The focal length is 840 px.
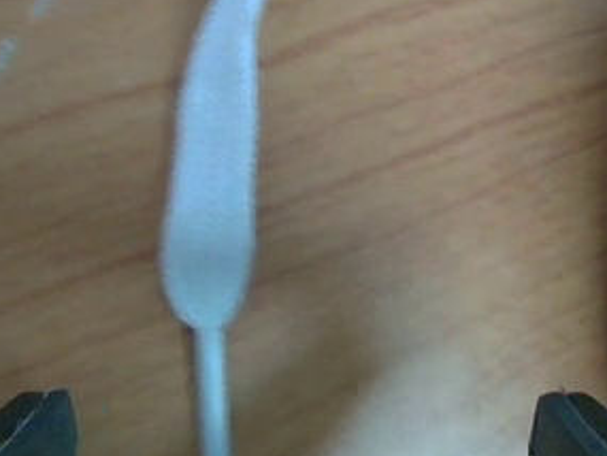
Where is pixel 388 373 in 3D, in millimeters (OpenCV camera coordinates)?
(12, 20, 117)

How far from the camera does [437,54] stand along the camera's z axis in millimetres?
118

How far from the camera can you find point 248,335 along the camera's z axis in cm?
11.0

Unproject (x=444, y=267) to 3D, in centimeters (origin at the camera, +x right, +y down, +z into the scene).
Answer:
(2.0, 0.5, 11.9)

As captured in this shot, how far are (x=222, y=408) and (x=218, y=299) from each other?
0.045 ft

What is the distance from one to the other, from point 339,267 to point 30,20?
0.051 m

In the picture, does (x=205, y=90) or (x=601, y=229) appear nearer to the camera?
(x=205, y=90)

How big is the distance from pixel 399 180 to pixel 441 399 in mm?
31

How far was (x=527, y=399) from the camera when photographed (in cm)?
12.4

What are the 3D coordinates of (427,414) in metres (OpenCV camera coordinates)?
(0.017, 0.026, 0.119)

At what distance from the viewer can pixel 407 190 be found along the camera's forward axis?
0.385 feet

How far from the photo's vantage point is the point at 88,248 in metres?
0.103

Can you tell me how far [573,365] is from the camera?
5.00 inches

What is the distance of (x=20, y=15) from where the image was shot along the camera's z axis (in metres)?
0.099

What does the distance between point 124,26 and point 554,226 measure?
0.226ft

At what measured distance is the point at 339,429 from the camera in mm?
115

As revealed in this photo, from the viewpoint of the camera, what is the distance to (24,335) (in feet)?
0.330

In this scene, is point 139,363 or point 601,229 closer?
point 139,363

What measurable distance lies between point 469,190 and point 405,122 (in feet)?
0.046

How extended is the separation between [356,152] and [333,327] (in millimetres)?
24

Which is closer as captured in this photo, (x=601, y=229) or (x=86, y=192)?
(x=86, y=192)
